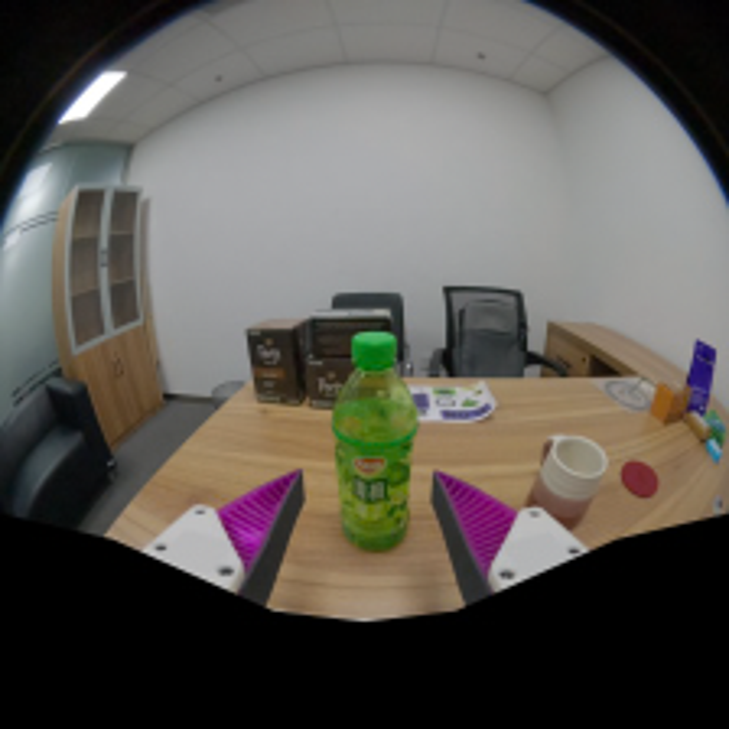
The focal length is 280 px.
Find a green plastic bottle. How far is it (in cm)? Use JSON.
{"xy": [372, 440], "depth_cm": 18.6}
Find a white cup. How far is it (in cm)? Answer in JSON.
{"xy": [574, 480], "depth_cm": 18.8}
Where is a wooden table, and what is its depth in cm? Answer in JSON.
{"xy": [229, 457], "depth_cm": 40.0}
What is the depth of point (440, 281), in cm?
153.7
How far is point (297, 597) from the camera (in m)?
0.196
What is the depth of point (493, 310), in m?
1.193
